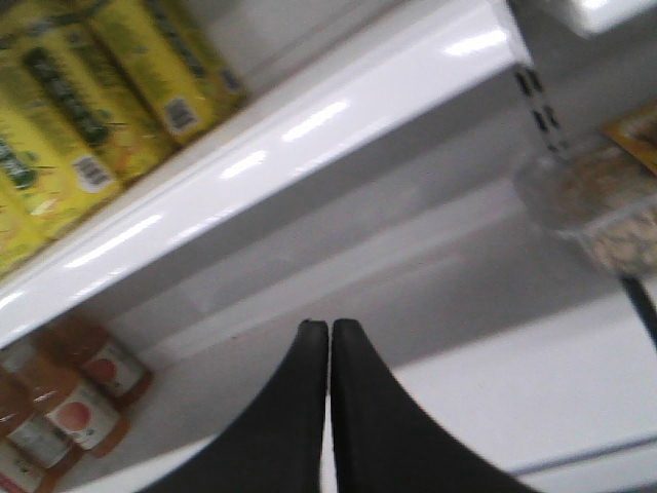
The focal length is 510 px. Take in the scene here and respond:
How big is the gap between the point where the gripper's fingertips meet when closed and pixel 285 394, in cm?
3.8

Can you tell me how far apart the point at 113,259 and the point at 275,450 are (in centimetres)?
25.9

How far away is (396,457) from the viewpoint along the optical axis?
6.6 centimetres

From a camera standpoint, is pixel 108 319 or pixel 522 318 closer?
pixel 522 318

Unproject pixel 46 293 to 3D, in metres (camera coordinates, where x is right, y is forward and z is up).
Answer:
(-0.179, 0.325, -0.042)

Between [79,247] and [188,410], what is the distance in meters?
0.467

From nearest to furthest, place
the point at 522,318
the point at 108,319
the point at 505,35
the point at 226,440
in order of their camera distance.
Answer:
the point at 226,440
the point at 505,35
the point at 522,318
the point at 108,319

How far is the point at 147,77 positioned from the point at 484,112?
34.3 cm

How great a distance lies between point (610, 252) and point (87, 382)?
2.185ft

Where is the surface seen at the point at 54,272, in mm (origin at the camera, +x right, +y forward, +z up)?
(-169, 317, -28)

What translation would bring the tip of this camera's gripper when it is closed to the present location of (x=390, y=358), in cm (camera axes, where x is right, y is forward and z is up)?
(6.8, 44.1, -11.4)

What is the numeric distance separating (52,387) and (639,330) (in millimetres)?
662

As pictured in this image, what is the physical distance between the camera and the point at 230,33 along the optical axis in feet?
1.807

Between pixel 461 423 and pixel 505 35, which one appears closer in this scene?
pixel 505 35

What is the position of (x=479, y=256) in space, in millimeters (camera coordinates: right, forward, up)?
(177, 599, -34)

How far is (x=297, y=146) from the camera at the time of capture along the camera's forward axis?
0.785 ft

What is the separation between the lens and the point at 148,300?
766mm

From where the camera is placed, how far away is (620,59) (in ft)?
1.691

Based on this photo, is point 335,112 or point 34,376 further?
point 34,376

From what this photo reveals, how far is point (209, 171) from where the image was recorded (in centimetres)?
25.8

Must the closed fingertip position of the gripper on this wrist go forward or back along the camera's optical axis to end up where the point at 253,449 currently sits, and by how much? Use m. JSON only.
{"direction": "back", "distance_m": 0.053}

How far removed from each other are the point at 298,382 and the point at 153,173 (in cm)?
31.5

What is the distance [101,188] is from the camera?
0.364 m

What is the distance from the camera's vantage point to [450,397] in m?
0.463

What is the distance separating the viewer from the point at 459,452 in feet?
0.224

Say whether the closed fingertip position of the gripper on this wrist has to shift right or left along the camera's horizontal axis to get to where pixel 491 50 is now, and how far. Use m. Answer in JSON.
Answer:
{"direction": "right", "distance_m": 0.065}

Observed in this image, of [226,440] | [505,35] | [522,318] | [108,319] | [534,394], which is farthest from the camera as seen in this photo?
[108,319]
